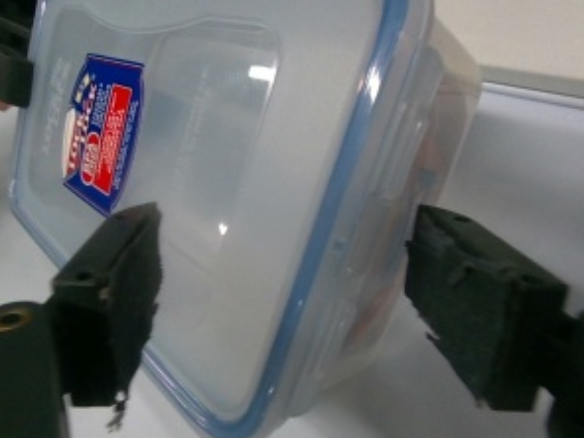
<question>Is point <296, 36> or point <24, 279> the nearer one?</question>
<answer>point <296, 36></answer>
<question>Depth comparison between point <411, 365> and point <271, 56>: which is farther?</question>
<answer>point <411, 365></answer>
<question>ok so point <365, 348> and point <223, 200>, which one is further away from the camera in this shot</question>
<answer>point <365, 348></answer>
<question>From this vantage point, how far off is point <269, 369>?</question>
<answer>11 cm</answer>
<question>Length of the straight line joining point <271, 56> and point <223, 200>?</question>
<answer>4 cm</answer>
